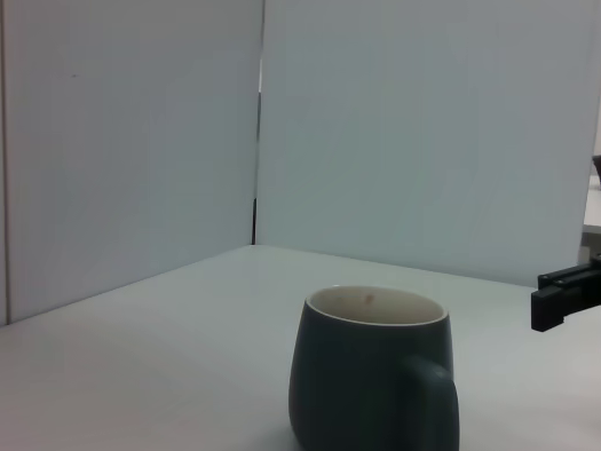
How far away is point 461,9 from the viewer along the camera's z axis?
2.529ft

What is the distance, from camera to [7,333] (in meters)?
0.561

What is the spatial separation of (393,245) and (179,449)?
1.634ft

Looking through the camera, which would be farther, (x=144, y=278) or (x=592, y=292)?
(x=144, y=278)

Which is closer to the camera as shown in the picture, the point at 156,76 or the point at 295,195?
the point at 156,76

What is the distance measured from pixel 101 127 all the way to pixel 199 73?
0.160 metres

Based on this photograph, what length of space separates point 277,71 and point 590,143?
369 millimetres

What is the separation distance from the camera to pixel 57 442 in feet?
1.306

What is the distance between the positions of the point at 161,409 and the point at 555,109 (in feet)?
1.732

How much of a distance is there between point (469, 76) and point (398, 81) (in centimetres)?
8.0

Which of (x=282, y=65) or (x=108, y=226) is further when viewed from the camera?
(x=282, y=65)

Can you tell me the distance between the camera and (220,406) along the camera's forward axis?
0.451 metres

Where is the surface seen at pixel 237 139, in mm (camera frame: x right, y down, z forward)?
(-77, -105, 847)

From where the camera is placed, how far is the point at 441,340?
381mm

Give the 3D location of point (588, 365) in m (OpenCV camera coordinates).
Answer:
(0.226, 0.110, 0.559)

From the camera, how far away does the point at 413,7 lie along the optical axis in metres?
0.791

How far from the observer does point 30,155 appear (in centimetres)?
57.3

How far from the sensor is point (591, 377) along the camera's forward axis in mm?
537

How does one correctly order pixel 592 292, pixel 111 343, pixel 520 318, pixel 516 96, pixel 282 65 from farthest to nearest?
pixel 282 65
pixel 516 96
pixel 520 318
pixel 111 343
pixel 592 292

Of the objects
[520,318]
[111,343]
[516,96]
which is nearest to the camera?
[111,343]

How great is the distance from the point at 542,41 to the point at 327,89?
24.4 cm

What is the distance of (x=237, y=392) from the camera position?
0.476 meters

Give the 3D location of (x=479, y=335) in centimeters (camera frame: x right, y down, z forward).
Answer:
(15.5, 9.6, 61.4)
